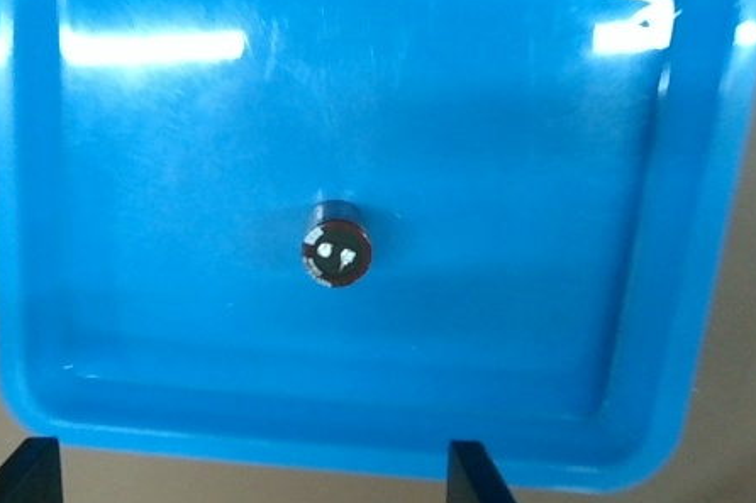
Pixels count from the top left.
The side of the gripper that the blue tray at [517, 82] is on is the right.
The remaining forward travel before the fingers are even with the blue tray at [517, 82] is 6.1 inches.
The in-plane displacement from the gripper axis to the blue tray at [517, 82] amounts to 4.5 inches to the right and 4.7 inches up.
